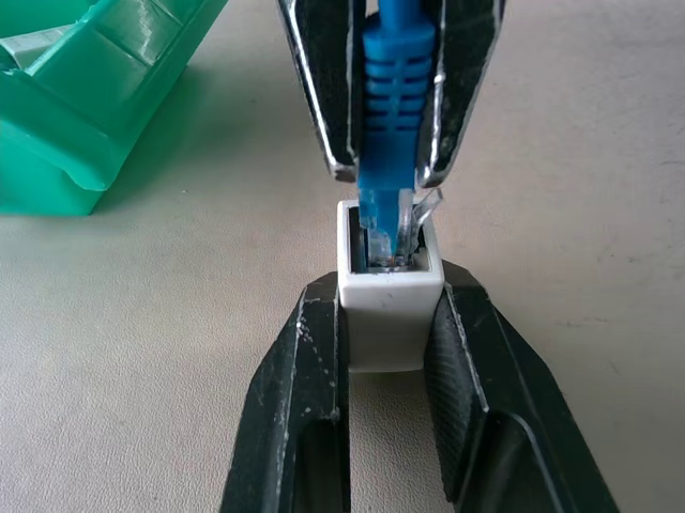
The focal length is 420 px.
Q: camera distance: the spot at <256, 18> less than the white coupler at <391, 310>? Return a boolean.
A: false
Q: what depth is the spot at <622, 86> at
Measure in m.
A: about 0.149 metres
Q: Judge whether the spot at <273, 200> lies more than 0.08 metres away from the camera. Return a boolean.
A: true
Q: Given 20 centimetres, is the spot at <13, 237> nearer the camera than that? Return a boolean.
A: true
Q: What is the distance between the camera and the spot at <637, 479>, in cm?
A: about 7.5 centimetres
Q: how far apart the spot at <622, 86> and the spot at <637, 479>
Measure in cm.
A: about 13.4 centimetres
